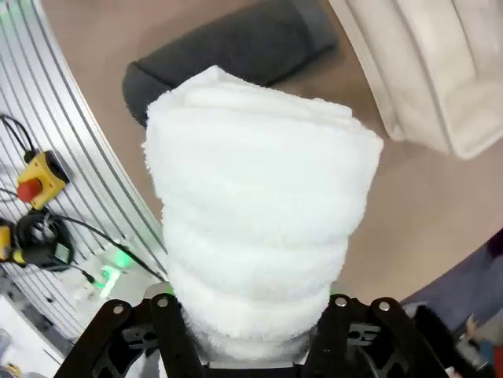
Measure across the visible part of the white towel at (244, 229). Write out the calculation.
Real size ≈ 6.4 cm
Edge pixels: (162, 204), (344, 260)
Apparent size = √((344 − 162)² + (260 − 204)²) = 190 px
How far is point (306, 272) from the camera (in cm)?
8.4
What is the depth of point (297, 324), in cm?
9.0
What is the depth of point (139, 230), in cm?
51.5
